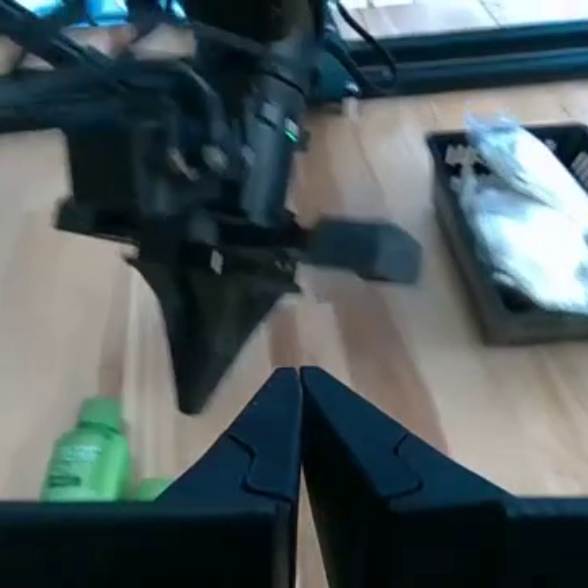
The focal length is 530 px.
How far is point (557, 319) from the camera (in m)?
0.272
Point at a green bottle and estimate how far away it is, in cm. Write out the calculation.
Pixel: (87, 476)
Opposite edges: (54, 449), (128, 449)
Size in the image = 128 - 54 = 74 px
Real size ≈ 3.6 cm
Distance from the camera = focal length * real size / size in the image = 530 * 3.6 / 74 = 25.8 cm
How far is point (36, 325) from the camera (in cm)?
33.9
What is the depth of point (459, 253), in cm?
32.9
